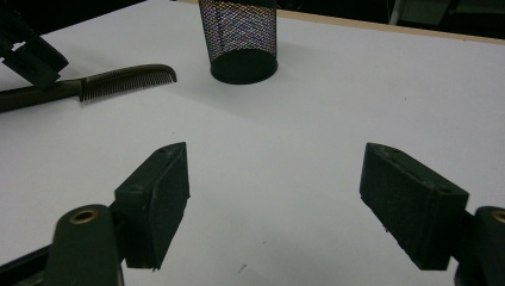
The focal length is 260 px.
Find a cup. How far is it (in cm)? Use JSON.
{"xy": [238, 20], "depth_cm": 24.7}
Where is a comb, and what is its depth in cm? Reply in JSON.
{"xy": [123, 80], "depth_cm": 30.7}
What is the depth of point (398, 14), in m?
1.385
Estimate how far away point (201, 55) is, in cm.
35.8
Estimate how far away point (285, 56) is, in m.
0.338
